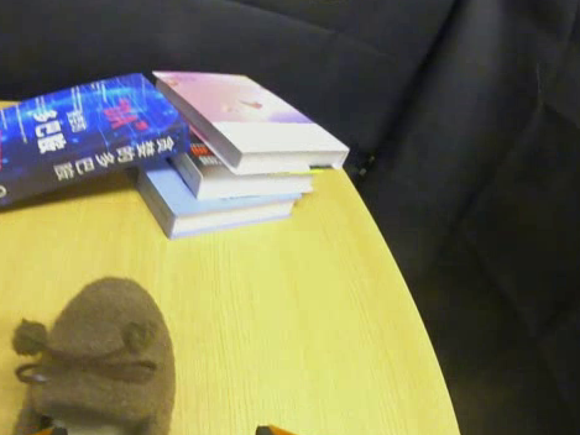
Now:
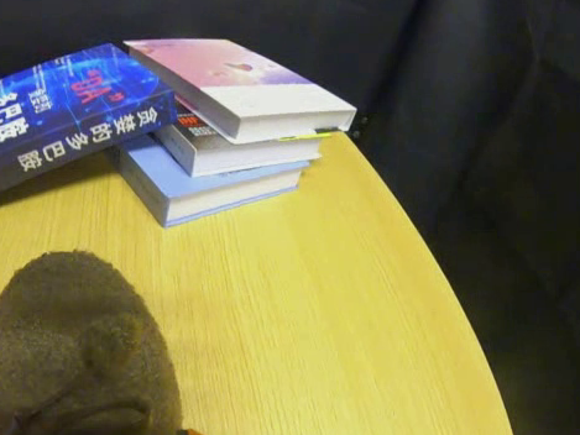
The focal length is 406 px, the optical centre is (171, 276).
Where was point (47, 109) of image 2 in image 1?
[82, 129]
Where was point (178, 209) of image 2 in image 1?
[183, 225]
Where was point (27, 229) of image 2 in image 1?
[55, 229]
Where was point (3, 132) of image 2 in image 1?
[43, 145]
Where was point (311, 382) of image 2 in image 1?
[276, 375]
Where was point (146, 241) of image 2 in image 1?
[153, 249]
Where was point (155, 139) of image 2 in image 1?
[170, 163]
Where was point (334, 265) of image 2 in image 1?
[311, 283]
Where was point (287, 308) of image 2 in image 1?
[264, 314]
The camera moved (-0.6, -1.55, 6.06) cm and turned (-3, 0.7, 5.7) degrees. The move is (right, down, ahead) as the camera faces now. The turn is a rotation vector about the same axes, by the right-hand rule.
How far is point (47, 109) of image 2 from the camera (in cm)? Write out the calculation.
In image 1: (82, 129)
Lens distortion: too large to triangulate
Depth: about 30.7 cm
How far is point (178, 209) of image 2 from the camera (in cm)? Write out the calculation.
In image 1: (183, 225)
Lens distortion: too large to triangulate
Depth: about 33.1 cm
